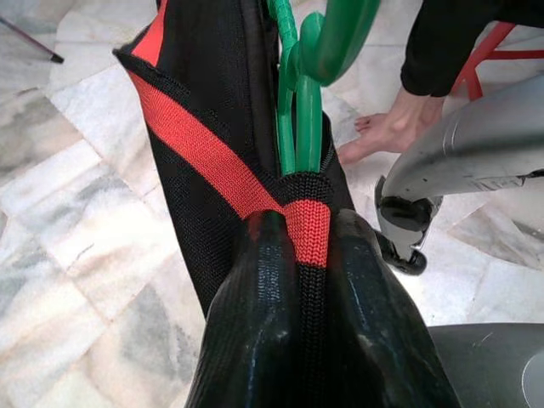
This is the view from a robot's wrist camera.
straight-line distance the green hook at pixel 336,38 to the point at 303,276: 45 millimetres.
straight-line distance the point at 102,314 to the point at 116,287: 71 millimetres.
straight-line distance the point at 65,380 to the point at 47,82: 905 millimetres.
straight-line distance the point at 157,146 to the point at 518,382: 236 millimetres.
the green hook at pixel 336,38 depth value: 59 millimetres.
the point at 65,380 camera distance: 804 millimetres.
range to the point at 518,382: 200 millimetres.
